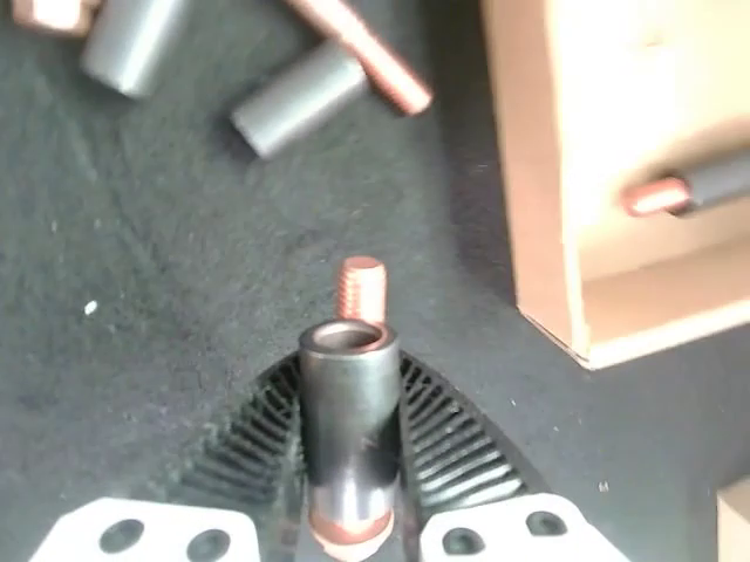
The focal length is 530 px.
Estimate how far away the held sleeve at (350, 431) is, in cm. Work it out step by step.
Physical size: about 3.9 cm
Edges: (348, 321), (353, 525)
Size in pixels = sqrt((353 - 348)^2 + (525 - 321)^2) = 204 px
Distance from the camera = focal length * physical size / size in pixels = 530 * 3.9 / 204 = 10.1 cm
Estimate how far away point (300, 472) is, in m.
0.10
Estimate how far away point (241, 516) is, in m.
0.08
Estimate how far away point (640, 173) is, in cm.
22.5
